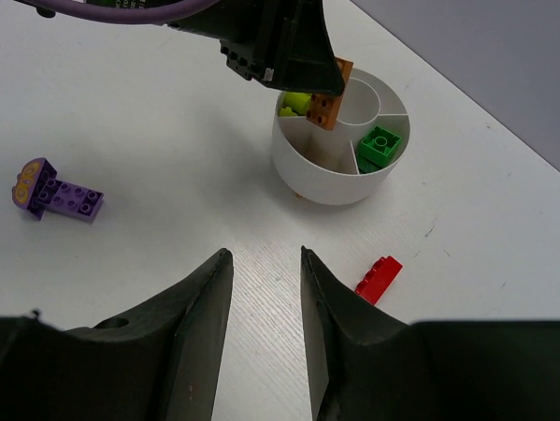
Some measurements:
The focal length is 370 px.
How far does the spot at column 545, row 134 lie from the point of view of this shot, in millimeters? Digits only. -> 510
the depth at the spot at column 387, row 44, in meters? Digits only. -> 0.587
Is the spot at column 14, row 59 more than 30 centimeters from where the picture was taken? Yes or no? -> Yes.
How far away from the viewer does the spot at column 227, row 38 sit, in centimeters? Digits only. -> 26.6
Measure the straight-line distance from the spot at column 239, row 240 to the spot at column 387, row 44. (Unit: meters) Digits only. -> 0.408
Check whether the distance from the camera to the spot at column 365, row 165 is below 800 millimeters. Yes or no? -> Yes.
